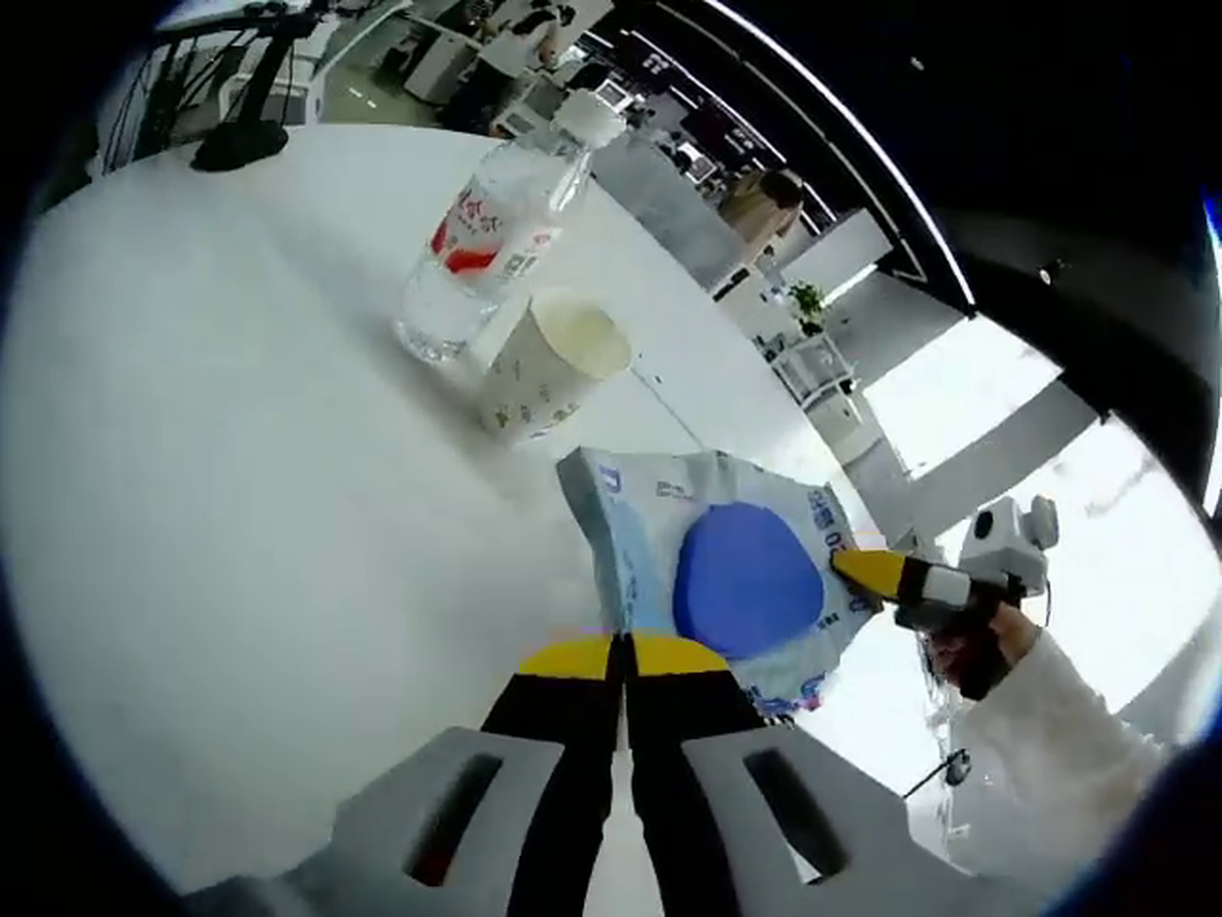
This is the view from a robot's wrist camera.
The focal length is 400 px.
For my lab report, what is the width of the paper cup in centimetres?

Something like 5.3 centimetres.

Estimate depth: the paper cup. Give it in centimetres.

19.4 centimetres or so.

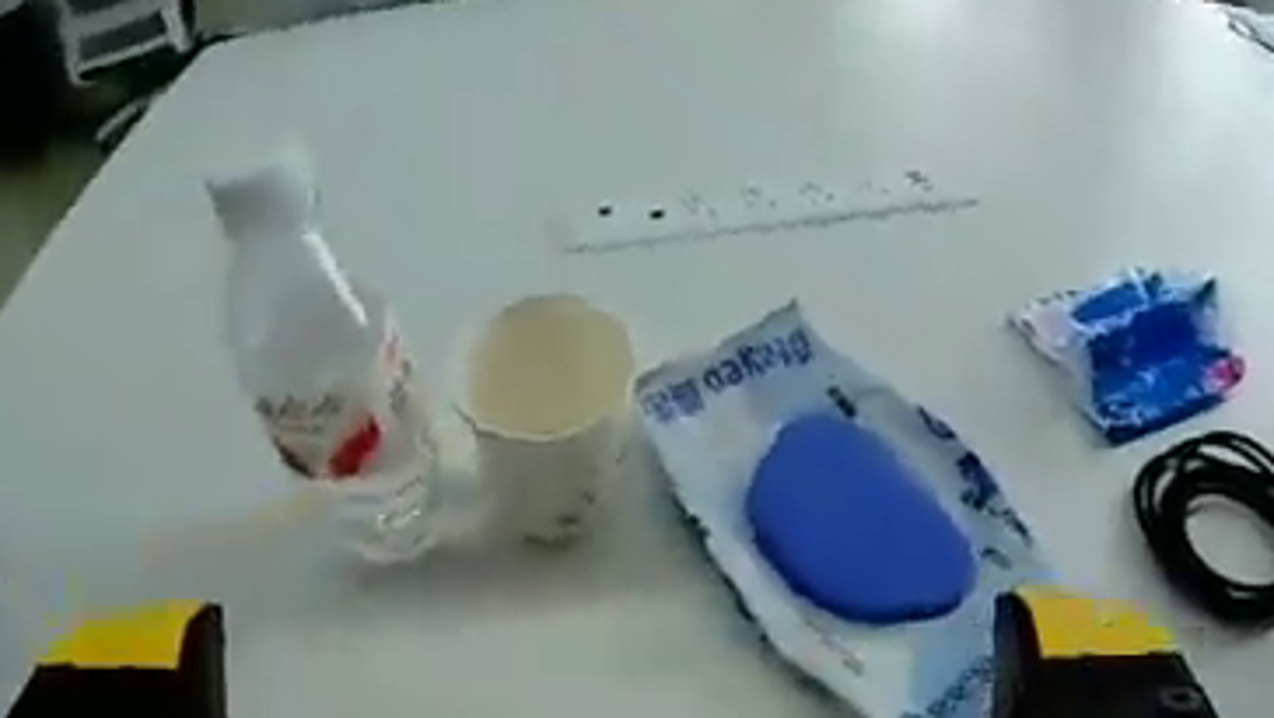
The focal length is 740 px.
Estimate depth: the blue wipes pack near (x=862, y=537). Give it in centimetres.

27.0 centimetres or so.

